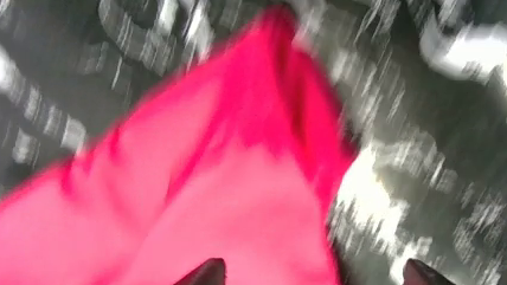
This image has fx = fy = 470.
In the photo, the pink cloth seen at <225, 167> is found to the left of the gripper.
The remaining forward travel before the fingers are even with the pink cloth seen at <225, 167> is 0.083 m.
